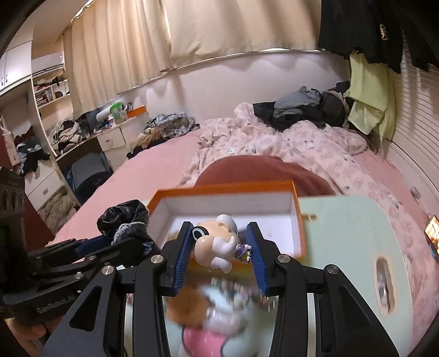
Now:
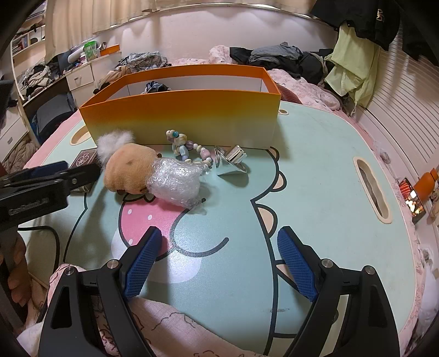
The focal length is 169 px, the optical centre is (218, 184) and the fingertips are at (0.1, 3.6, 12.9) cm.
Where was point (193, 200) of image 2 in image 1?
[235, 334]
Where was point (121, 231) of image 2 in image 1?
[185, 347]
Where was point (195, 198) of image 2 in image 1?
[237, 332]
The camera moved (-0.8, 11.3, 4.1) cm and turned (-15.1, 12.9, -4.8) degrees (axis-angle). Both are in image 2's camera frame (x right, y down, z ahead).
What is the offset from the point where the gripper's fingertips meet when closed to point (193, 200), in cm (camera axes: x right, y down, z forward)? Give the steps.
In image 1: (235, 334)
Lens distortion: too large to triangulate
Depth ≈ 12.8 cm
Right of the camera = (x − centre x) × depth ÷ focal length = (193 − 218) × 12.8 ÷ 169 = -1.9 cm
Down from the camera = (y − centre y) × depth ÷ focal length = (200 − 184) × 12.8 ÷ 169 = 1.2 cm
From the fingertips = (right, down, depth) − fingertips = (-1.9, 1.2, 12.8) − (0.1, 3.6, 12.9) = (-2.0, -2.4, -0.1) cm
Between the fingers? no
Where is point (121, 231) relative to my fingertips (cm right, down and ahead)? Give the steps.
In image 1: (185, 347)
Lens distortion: too large to triangulate
Depth ≈ 12.0 cm
Right of the camera ≈ -8.1 cm
Down from the camera ≈ 3.9 cm
From the fingertips = (right, down, depth) − fingertips = (-8.1, 3.9, 12.0) − (0.1, 3.6, 12.9) = (-8.2, 0.3, -0.9) cm
Between the fingers? no
